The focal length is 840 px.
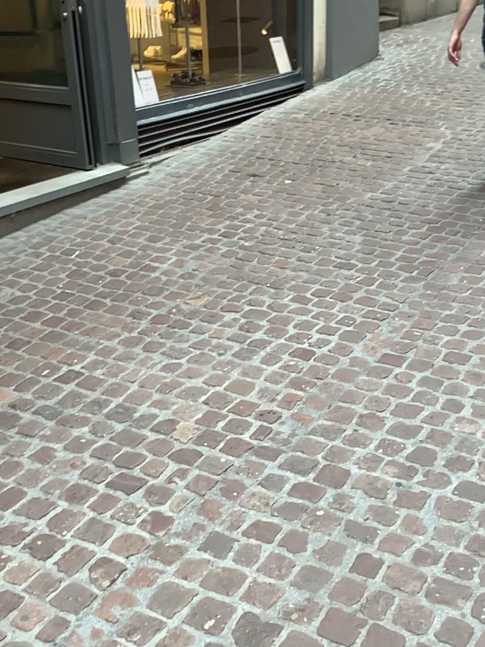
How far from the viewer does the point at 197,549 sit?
231 cm

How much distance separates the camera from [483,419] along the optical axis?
276 cm

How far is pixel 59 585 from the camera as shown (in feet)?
7.28

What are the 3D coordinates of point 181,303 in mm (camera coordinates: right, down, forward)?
(-265, -86, 3727)

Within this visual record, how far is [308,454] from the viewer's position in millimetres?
2667

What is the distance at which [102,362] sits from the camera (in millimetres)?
3295

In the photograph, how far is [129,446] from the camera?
9.12 ft

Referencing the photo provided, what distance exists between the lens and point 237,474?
103 inches

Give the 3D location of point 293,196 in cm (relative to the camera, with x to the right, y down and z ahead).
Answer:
(30, -74, 496)

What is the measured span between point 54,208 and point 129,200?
43cm

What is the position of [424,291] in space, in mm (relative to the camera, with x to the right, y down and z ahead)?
(804, -141, 3704)

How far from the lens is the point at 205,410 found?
2.94m

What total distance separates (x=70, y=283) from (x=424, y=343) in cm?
170

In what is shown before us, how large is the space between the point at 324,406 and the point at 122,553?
92cm

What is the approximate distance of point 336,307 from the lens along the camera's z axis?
360 cm
